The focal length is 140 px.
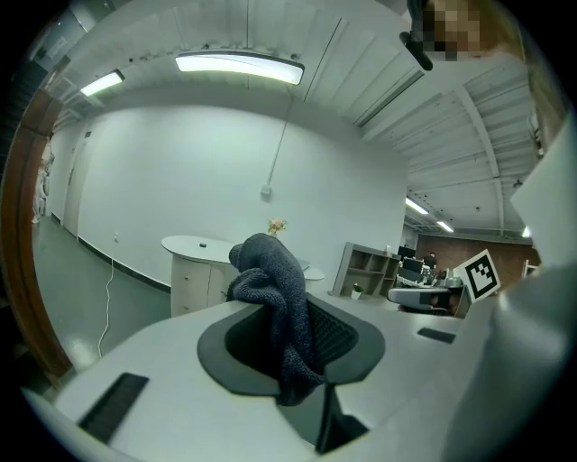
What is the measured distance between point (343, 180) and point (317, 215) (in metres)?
0.53

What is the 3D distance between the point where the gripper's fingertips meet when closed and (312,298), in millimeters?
17

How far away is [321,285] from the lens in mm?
1473

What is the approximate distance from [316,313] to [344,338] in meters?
0.03

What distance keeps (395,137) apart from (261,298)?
95.48 inches

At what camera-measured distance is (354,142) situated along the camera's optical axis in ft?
4.81

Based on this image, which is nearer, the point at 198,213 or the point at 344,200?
the point at 198,213

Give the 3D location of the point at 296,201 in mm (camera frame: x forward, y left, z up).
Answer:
(1368, -88, 284)

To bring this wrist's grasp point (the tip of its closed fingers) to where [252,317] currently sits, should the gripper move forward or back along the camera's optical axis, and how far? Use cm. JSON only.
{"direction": "back", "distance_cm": 3.1}

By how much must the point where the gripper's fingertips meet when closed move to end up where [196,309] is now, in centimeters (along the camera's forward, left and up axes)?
(62.7, 62.3, -48.4)

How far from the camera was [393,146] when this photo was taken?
1.57 m

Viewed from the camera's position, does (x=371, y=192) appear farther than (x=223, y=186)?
Yes

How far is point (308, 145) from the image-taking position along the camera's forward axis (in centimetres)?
135.9

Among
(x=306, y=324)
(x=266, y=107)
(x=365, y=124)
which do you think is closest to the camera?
(x=306, y=324)

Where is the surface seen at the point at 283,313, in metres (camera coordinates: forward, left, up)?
(0.092, 0.003, -0.063)

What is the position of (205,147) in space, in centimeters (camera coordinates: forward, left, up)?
(116.5, 85.9, 85.5)

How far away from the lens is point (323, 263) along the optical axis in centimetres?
146.0

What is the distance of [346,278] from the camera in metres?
1.52

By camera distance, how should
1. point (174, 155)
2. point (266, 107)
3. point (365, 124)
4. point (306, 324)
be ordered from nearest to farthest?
point (306, 324)
point (174, 155)
point (266, 107)
point (365, 124)

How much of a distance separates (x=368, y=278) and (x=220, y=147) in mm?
2344

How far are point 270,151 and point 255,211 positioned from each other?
65.0 centimetres

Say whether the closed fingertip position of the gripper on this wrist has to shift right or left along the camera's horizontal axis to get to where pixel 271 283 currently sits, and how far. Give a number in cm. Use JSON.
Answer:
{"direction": "left", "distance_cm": 2.0}

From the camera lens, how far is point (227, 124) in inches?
46.77

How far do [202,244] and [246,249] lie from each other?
953 mm

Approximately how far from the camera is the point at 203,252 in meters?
0.79

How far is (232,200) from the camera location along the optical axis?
1.25 m
